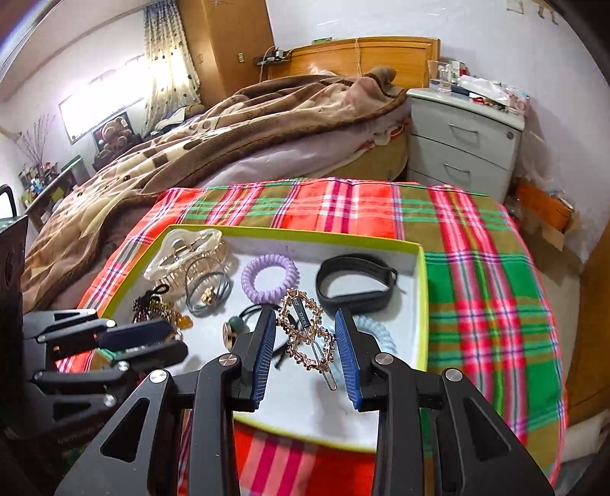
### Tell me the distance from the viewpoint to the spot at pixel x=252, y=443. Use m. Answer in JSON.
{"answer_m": 0.116}

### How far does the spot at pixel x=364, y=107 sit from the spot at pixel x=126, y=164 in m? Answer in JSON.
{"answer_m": 1.080}

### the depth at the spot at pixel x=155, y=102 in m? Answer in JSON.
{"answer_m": 1.609}

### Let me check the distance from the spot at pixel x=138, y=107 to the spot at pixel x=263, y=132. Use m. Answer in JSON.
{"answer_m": 2.131}

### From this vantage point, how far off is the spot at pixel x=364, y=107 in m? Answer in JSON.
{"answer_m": 0.603}

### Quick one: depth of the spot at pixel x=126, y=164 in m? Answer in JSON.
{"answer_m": 0.841}

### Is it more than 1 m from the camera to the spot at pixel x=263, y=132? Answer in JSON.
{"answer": false}

